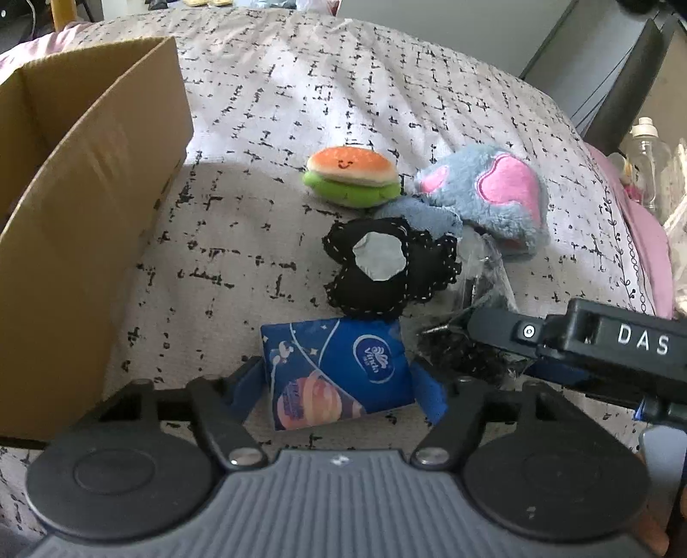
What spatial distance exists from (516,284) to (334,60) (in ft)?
0.99

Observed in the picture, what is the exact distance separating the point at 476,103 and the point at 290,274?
13.06 inches

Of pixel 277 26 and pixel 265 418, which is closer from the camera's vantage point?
pixel 265 418

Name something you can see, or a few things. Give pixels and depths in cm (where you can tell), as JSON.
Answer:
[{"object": "open cardboard box", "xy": [86, 193], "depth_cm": 9.1}, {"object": "blue tissue pack", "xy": [334, 373], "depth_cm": 13.8}, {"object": "plastic bottle", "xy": [648, 159]}, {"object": "burger plush", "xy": [350, 176], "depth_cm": 18.3}]

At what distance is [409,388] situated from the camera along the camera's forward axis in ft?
0.47

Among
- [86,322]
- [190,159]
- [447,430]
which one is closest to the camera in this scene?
[447,430]

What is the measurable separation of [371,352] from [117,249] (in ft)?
0.43

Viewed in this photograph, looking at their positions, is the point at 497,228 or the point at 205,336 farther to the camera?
the point at 497,228

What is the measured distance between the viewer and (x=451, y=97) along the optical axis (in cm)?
32.0

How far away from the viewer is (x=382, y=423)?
0.509ft

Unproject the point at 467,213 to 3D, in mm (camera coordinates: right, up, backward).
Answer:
(78, 45, -181)

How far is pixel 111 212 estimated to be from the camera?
0.369ft

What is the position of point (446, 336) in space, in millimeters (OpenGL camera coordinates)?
(54, -25, -153)

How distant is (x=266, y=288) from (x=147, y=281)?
6.8cm

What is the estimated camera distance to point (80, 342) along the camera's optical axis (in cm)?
9.9

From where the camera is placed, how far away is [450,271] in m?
0.15

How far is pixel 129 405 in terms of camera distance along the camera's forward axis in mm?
75

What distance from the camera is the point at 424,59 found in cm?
34.3
